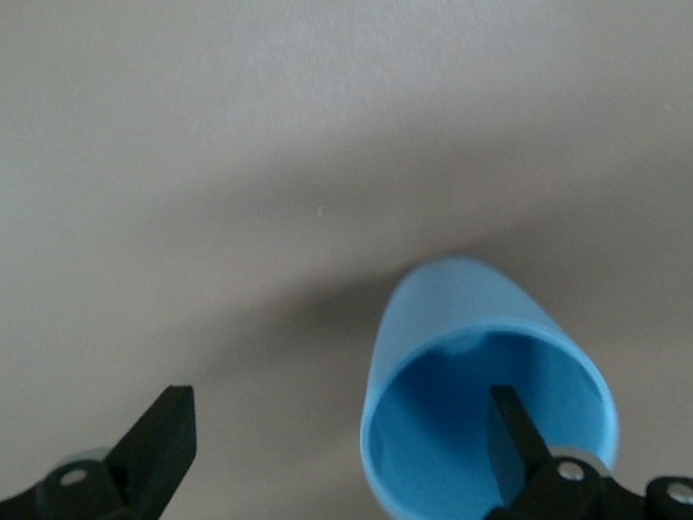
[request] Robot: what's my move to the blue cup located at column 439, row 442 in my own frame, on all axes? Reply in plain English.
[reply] 0.038 metres right, 0.048 metres down and 0.059 metres forward, relative to the hand.
